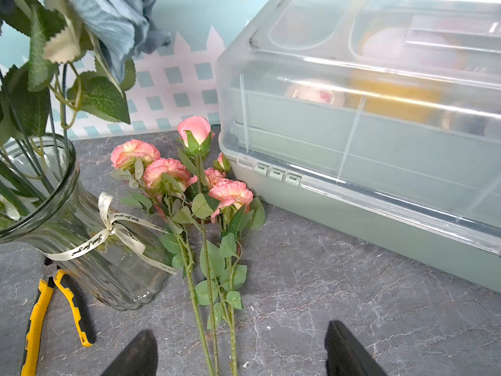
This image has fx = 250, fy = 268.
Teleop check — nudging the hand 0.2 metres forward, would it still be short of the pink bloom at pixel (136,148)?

Yes.

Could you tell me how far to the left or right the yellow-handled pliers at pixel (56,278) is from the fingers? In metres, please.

Left by 0.273 metres.

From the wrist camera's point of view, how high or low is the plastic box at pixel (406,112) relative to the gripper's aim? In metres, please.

Up by 0.064 metres.

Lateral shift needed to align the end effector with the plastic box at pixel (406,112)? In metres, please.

Right by 0.134 metres.

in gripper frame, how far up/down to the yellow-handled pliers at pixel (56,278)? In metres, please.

Down by 0.164 metres.

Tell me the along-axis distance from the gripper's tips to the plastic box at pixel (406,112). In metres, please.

Approximately 0.145 metres.

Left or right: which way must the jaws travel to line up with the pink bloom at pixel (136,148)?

Left.

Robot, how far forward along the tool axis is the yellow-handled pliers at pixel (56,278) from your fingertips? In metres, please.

Approximately 0.221 metres.

